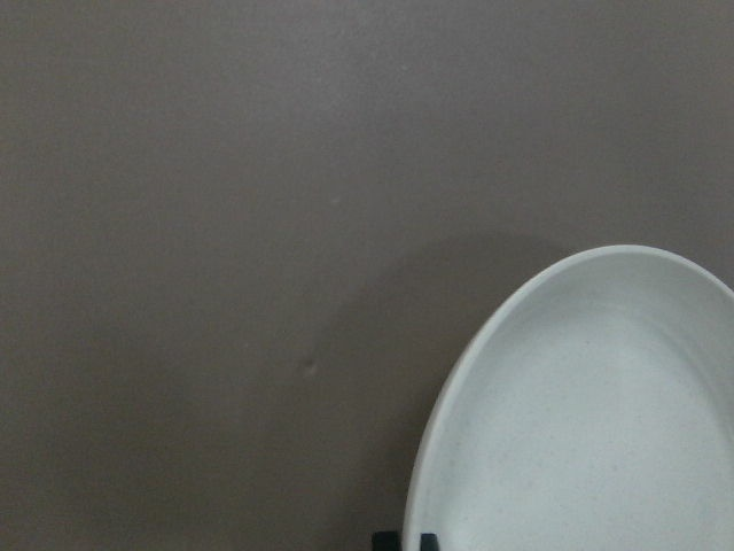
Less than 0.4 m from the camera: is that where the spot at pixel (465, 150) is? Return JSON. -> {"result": true}
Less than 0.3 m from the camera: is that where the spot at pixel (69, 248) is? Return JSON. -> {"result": true}
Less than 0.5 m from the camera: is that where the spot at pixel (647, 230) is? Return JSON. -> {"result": true}
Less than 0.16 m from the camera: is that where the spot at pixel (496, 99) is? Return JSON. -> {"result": false}
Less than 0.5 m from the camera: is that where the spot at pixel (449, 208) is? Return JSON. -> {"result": true}
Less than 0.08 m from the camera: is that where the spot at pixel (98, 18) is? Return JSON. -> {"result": false}
